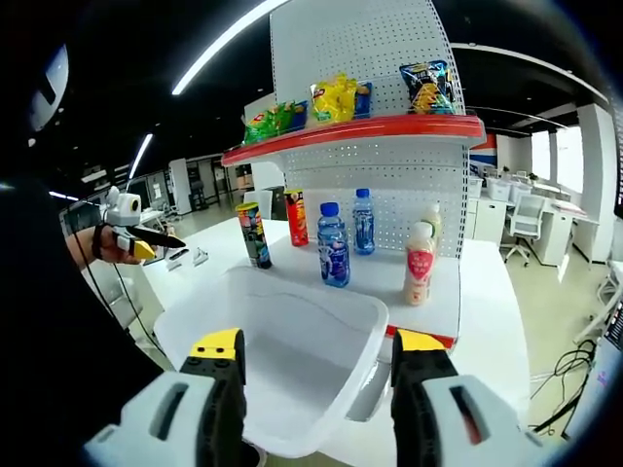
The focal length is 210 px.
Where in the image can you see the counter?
(487, 341)

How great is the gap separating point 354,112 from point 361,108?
0.102 feet

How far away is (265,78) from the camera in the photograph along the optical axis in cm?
247.5

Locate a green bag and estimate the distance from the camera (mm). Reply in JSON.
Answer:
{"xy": [261, 124], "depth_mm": 548}

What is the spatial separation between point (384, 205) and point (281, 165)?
0.452 meters

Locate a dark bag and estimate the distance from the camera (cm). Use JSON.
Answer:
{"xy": [424, 86], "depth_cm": 29.3}

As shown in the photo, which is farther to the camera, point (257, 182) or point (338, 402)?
point (257, 182)

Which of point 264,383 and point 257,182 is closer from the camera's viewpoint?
point 264,383

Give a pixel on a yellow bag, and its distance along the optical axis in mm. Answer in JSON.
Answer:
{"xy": [335, 99], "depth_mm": 454}

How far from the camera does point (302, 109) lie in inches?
25.82

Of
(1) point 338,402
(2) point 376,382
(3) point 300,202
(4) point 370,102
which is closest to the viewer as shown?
(1) point 338,402

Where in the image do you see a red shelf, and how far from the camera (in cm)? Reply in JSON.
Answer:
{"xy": [359, 132], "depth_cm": 32.4}

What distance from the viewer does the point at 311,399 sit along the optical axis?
35.0cm

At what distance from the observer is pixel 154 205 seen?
17.048 ft

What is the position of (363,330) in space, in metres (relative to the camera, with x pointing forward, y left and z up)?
(0.363, -0.084, -0.189)

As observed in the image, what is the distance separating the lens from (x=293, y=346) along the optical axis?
0.495 m

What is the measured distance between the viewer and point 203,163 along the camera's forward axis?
6.138 m

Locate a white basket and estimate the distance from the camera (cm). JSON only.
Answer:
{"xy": [282, 361], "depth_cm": 46.1}

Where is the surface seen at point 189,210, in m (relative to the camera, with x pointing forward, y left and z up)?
(6.219, 4.684, 0.826)

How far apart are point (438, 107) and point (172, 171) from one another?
7.525 metres

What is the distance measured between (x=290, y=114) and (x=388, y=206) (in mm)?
464

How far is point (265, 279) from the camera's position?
48.1 centimetres

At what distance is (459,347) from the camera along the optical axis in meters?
0.392
